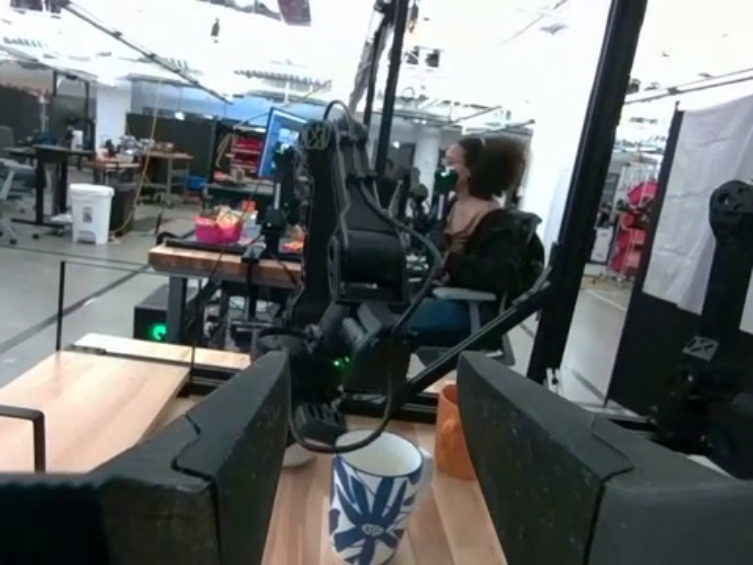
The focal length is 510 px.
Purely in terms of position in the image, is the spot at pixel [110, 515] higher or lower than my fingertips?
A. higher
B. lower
B. lower
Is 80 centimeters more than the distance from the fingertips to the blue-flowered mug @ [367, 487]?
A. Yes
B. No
A. Yes
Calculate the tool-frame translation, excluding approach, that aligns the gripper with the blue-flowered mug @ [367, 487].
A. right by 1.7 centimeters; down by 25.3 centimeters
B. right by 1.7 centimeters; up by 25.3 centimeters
A. right by 1.7 centimeters; down by 25.3 centimeters
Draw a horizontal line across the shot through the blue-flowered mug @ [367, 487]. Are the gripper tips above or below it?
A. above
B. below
A. above
